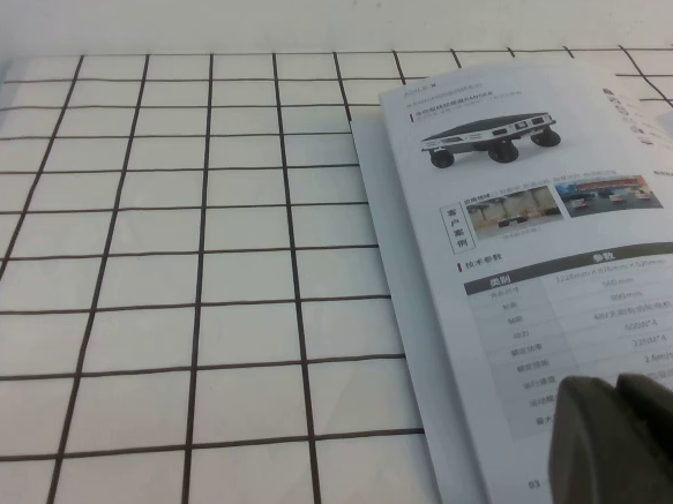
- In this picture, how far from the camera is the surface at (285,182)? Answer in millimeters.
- approx. 424 millimeters
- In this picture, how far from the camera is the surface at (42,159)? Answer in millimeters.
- approx. 430 millimeters
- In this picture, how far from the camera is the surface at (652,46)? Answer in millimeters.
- approx. 582 millimeters
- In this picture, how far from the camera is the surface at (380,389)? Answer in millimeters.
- approx. 309 millimeters
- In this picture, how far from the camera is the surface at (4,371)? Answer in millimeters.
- approx. 308 millimeters
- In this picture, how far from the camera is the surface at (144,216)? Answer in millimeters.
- approx. 394 millimeters
